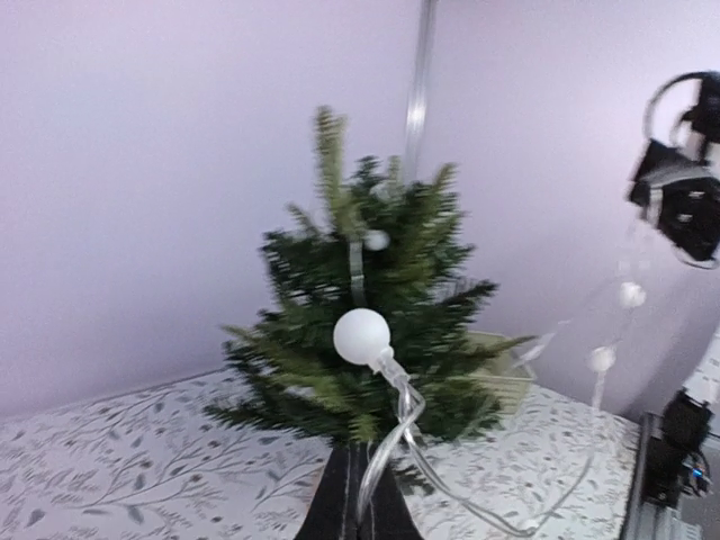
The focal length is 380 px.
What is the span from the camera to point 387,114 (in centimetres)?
89.5

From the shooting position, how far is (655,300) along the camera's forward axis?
629 mm

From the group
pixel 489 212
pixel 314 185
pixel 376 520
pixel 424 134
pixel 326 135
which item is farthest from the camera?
pixel 424 134

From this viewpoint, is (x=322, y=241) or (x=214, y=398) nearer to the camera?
(x=322, y=241)

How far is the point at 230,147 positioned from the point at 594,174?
0.73 meters

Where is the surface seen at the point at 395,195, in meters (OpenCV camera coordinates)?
(0.032, -0.058, 0.317)

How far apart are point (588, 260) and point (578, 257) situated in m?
0.02

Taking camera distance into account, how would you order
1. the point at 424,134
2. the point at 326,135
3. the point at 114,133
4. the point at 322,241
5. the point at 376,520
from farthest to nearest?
the point at 424,134 > the point at 114,133 > the point at 322,241 > the point at 326,135 > the point at 376,520

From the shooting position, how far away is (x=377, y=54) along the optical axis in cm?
81.5

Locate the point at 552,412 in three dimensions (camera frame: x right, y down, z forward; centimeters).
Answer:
(38.8, 29.2, 65.3)

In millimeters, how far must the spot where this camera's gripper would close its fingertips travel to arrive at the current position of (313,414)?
197

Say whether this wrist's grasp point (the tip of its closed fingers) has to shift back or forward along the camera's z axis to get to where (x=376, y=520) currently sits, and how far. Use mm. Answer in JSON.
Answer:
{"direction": "back", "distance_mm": 34}

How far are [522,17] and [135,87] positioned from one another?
0.85m

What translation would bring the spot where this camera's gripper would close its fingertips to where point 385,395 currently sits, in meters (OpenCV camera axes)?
(0.020, 0.042, 0.170)

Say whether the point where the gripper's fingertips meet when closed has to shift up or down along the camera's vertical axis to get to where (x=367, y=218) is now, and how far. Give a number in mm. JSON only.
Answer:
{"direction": "up", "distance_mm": 88}

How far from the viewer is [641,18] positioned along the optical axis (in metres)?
0.55

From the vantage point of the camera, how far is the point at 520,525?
1.263 ft

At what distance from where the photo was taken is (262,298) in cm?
76.2

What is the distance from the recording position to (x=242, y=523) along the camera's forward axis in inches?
14.23

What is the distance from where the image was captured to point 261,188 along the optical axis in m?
0.69

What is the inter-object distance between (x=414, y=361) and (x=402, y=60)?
83.4cm

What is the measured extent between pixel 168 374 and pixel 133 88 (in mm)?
493

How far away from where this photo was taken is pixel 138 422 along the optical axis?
488 millimetres

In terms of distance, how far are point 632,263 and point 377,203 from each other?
663 millimetres

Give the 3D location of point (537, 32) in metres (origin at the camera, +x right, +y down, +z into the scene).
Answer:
(0.427, -0.551, 0.725)

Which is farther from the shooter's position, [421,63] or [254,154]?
[421,63]

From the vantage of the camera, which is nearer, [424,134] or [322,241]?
[322,241]
